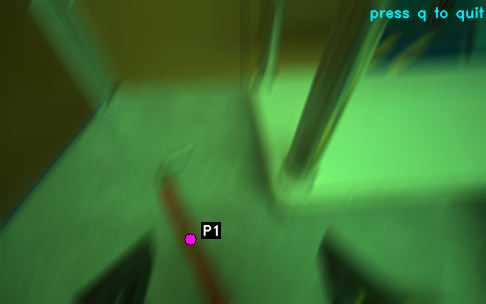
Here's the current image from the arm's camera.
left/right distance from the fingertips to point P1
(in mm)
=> left: 43
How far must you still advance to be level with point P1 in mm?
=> 49
